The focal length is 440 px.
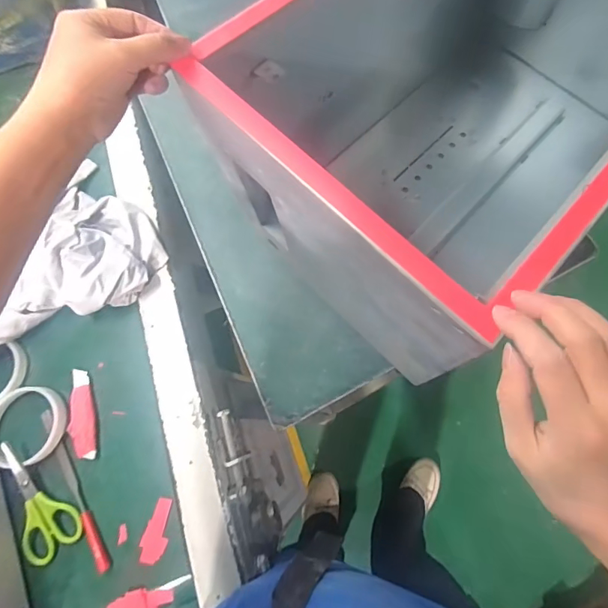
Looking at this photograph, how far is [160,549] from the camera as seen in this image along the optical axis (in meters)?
0.546

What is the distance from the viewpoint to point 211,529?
21.20 inches

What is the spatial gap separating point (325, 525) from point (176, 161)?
0.939 meters

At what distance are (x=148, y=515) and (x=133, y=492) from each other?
3.0cm

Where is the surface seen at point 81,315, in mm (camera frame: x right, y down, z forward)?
(-268, 4, 612)

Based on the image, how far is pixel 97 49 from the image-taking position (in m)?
0.276

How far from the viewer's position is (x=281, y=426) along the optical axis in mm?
558

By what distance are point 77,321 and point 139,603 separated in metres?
0.315

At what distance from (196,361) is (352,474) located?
0.799 meters

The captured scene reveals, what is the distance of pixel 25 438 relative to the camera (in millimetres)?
606

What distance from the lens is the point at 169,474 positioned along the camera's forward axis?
561 mm

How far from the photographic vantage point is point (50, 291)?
0.585 meters

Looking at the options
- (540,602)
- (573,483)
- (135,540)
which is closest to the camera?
(573,483)

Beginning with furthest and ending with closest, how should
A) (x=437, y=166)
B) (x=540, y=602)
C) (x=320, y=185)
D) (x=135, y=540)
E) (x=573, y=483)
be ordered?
(x=540, y=602), (x=437, y=166), (x=135, y=540), (x=320, y=185), (x=573, y=483)

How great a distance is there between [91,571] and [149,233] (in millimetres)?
373

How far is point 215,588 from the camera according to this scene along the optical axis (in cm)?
52.7

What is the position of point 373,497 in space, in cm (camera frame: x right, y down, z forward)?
(19.9, 48.8, 123.5)

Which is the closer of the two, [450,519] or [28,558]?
[28,558]

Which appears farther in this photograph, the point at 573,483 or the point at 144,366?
the point at 144,366

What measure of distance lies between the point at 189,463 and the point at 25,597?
0.187 m

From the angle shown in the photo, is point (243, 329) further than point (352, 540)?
No

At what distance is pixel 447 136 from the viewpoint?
0.624 m

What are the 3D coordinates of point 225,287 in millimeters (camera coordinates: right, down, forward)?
(-97, -30, 608)
